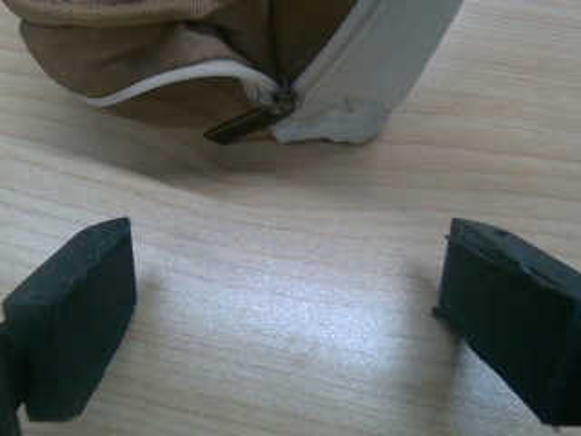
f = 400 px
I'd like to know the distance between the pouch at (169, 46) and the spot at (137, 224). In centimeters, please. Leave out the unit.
5
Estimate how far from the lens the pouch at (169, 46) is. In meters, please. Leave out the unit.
0.09
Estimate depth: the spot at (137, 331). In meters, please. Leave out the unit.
0.10
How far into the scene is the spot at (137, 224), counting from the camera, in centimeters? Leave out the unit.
11
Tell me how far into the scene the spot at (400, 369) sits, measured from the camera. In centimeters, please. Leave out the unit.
10
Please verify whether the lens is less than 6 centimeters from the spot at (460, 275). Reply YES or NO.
NO
